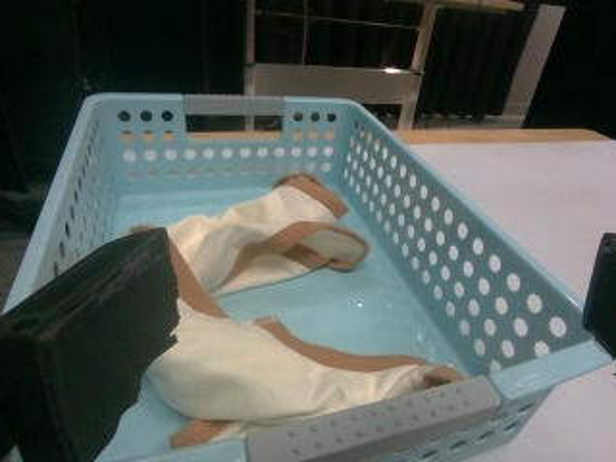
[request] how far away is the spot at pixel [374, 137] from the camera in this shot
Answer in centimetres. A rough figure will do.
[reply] about 33 centimetres
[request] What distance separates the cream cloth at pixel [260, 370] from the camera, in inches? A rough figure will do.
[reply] about 8 inches
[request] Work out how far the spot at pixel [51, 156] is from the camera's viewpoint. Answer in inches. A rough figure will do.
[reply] about 57 inches
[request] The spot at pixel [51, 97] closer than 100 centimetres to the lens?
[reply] no
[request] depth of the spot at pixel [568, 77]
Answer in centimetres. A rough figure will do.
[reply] about 140 centimetres
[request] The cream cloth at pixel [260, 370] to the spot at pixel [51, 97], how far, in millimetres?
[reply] about 1493 millimetres
